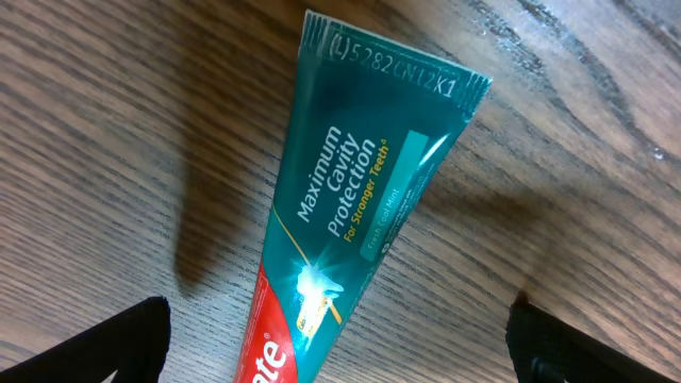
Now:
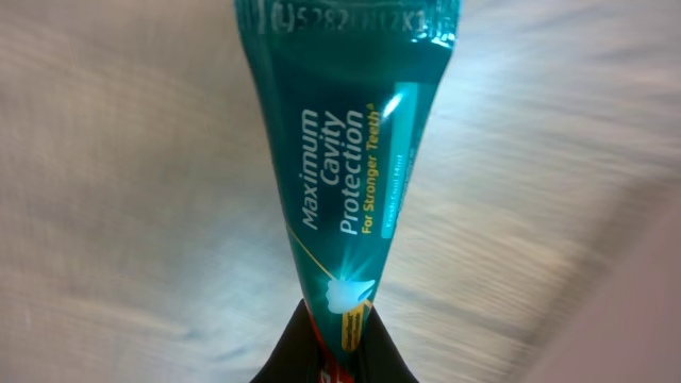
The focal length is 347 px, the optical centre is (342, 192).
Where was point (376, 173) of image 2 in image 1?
moved
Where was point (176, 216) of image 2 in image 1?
[151, 181]
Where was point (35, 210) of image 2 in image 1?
out of view
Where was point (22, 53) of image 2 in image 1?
out of view
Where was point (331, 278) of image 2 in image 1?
moved
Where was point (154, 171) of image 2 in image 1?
[92, 47]
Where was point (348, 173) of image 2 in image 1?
moved
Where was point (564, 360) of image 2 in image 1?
out of view
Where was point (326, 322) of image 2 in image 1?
on the gripper
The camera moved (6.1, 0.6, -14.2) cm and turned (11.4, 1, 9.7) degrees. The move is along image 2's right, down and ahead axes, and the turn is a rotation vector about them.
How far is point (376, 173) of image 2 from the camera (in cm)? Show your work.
In image 1: it moved, so can't triangulate
Depth by eye ≈ 5.4 cm
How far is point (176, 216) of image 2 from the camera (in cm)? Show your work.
In image 1: (151, 181)
Lens distortion: small
Corrected for the turn = (151, 181) rotated by (-11.4, -1, -9.7) degrees = (145, 285)
Parallax in y = 285 - 216 = 69 px
Pixels from centre = 285 - 192 = 93 px
Depth = (focal length × move down - pixels from centre × move ahead) / parallax = (347 × 0.6 - 93 × (-14.2)) / 69 = (208.2 - (-1320.6)) / 69 = 1528.8 / 69 = 22.2 cm
